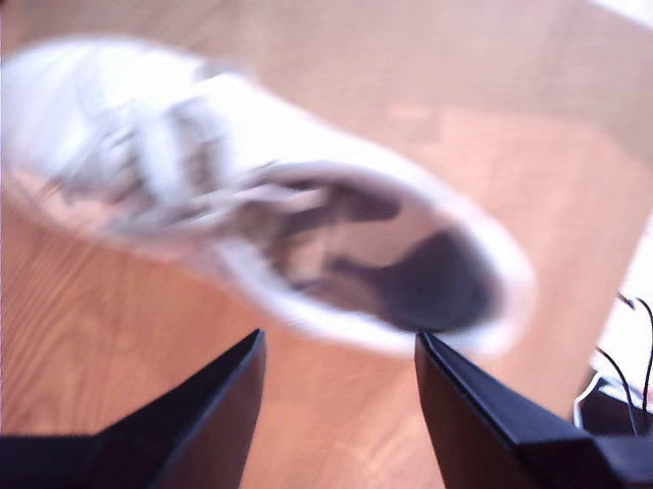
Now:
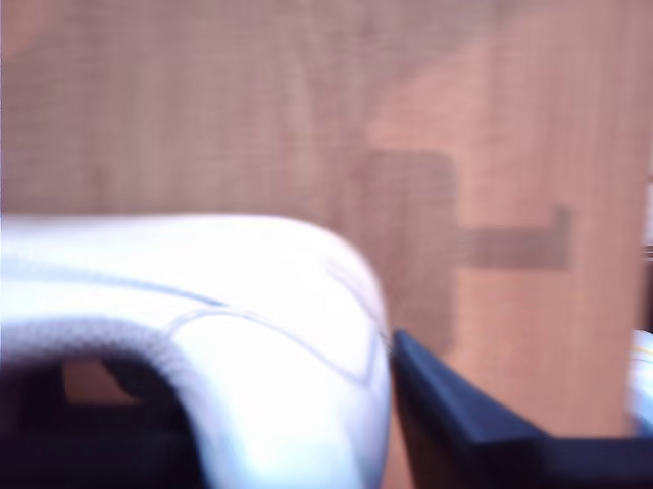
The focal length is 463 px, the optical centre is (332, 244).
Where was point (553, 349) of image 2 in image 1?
[559, 352]
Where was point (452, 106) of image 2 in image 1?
[556, 204]
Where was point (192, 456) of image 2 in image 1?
on the gripper
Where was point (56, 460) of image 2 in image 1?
on the gripper
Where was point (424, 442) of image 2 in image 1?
on the gripper
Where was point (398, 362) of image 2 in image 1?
on the gripper
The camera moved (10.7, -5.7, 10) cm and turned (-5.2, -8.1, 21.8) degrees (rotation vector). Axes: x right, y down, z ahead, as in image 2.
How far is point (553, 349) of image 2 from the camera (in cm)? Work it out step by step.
In image 1: (559, 352)
Lens distortion: small
With the camera's turn undone = (559, 352) rotated by (5.2, 8.1, -21.8) degrees = (662, 205)
Shift in y = 205 - 349 = -144 px
Pixels from centre = 205 - 244 = -39 px
Depth = (focal length * move down - pixels from centre * move ahead) / shift = (463 * (-5.7) - (-39) * 10) / (-144) = (-2639.1 - (-390)) / (-144) = -2249.1 / (-144) = 15.6 cm
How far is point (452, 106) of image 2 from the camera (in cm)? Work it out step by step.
In image 1: (556, 204)
Lens distortion: small
With the camera's turn undone = (556, 204) rotated by (5.2, 8.1, -21.8) degrees = (604, 55)
Shift in x = 604 - 452 = 152 px
Pixels from centre = 604 - 332 = 272 px
Depth = (focal length * move right - pixels from centre * move ahead) / shift = (463 * 10.7 - 272 * 10) / 152 = (4954.1 - 2720) / 152 = 2234.1 / 152 = 14.7 cm
